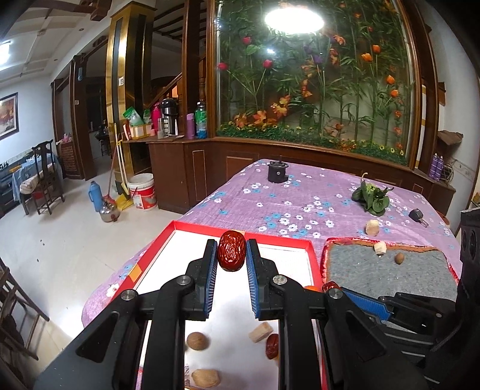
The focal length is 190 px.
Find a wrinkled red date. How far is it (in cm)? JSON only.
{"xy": [232, 245], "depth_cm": 11.3}
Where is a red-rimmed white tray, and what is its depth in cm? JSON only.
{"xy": [167, 260], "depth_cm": 28.1}
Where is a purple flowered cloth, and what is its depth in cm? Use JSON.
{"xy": [312, 206], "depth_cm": 46.9}
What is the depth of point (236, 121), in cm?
148.4
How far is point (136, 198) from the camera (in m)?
1.84
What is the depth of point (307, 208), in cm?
45.4
